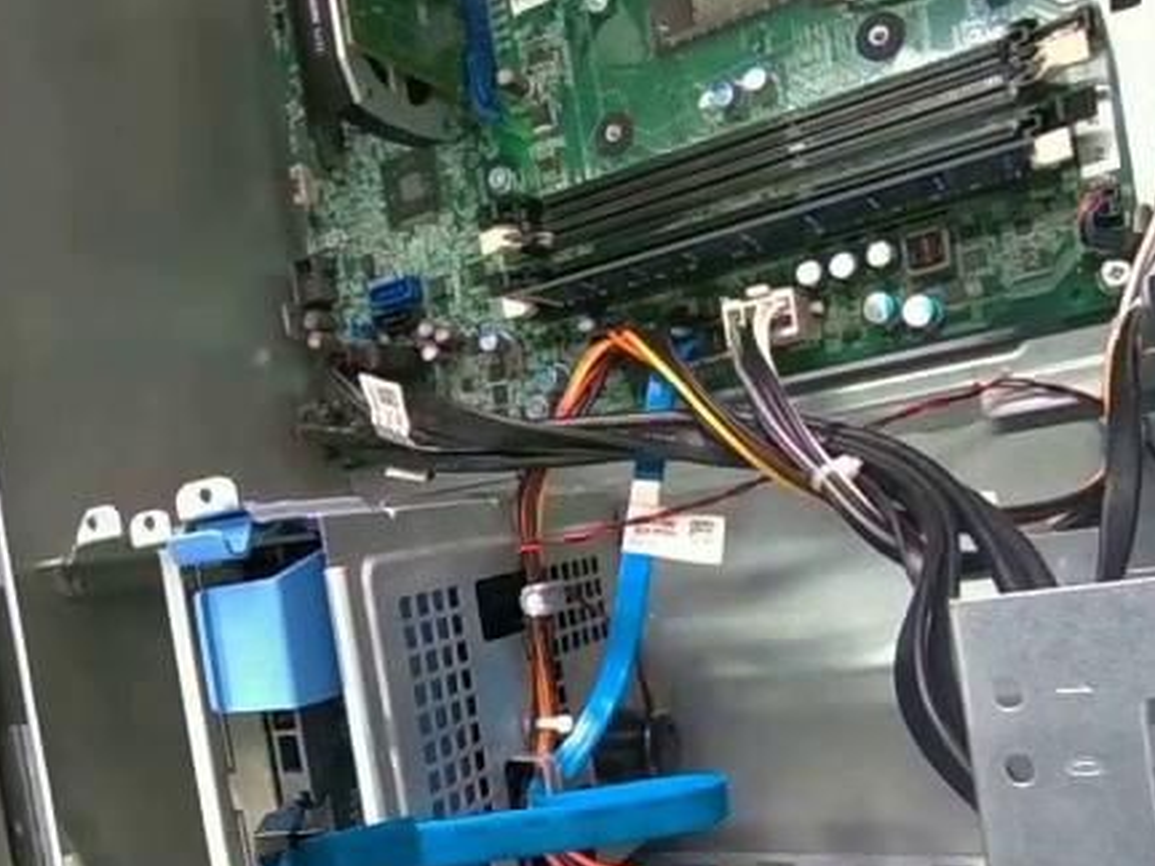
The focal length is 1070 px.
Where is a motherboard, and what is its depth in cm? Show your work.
Position in the image: (576, 124)
Edges: (295, 164), (1124, 164)
Span in pixels = 1124 - 295 = 829 px
Actual span: about 25.2 cm
Distance = focal length * actual span / span in pixels = 1070 * 25.2 / 829 = 32.5 cm
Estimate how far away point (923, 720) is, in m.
0.185
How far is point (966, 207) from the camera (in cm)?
26.3
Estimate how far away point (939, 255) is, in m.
0.263
